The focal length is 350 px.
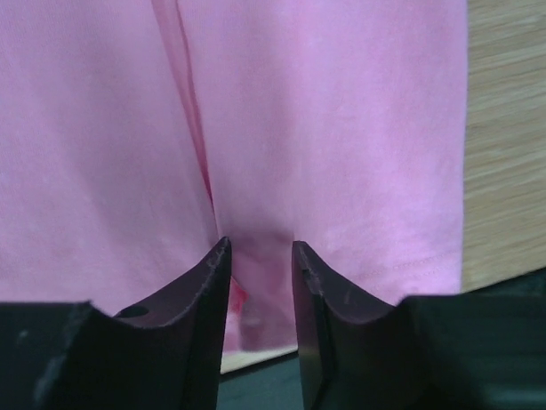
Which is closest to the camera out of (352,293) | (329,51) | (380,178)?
(352,293)

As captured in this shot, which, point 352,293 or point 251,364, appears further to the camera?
point 251,364

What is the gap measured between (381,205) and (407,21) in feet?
0.25

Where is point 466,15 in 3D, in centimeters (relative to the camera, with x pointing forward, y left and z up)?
(14.6, -8.1, 7.9)

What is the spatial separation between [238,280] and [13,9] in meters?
0.13

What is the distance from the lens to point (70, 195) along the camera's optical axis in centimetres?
13.5

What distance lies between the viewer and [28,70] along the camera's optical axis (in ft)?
0.39

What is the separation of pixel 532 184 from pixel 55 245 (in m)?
0.23

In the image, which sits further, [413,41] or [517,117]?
[517,117]

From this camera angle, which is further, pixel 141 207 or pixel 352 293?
pixel 141 207

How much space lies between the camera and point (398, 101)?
0.15 m

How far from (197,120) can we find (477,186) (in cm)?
13.9

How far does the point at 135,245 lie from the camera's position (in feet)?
0.48

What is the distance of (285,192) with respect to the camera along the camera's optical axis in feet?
0.49

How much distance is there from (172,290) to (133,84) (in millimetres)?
80

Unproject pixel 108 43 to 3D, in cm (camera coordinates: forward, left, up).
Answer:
(12.1, 5.8, 5.7)

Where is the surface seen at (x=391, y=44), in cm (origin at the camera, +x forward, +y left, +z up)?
(14.1, -4.8, 6.5)

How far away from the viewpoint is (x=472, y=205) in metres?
0.18

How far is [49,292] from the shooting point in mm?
145

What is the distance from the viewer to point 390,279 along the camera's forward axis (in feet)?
0.56

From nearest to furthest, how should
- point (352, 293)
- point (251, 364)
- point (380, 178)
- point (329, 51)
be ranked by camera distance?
point (352, 293) → point (329, 51) → point (380, 178) → point (251, 364)

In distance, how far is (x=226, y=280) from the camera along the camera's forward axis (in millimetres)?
133

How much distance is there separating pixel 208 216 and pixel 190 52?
6.4cm
